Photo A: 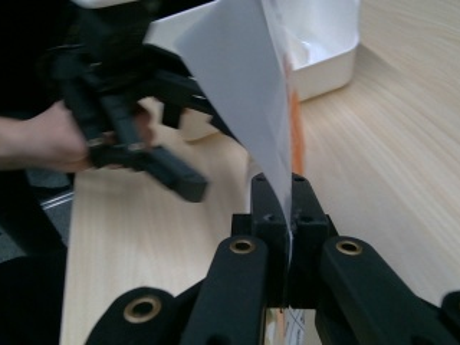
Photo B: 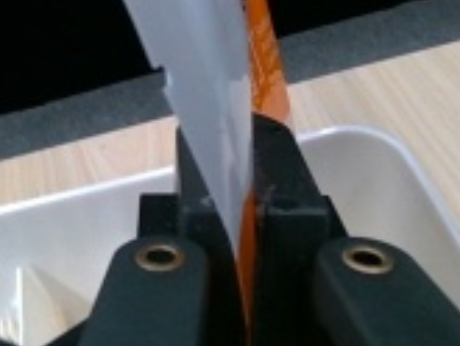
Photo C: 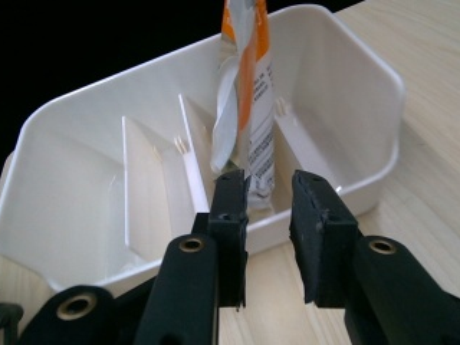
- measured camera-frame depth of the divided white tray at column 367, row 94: 196 mm
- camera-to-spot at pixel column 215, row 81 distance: 257 mm
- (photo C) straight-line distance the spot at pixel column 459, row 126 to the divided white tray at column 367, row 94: 100 mm
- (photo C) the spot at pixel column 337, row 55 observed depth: 219 mm
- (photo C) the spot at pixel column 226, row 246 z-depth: 76 mm
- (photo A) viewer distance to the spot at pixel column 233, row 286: 61 mm
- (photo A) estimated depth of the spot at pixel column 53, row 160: 283 mm
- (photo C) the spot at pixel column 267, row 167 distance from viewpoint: 194 mm
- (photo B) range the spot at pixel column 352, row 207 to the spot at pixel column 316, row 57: 935 mm
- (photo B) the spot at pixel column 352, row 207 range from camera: 299 mm
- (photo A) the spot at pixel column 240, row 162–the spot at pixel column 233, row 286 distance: 264 mm
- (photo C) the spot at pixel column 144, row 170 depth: 247 mm
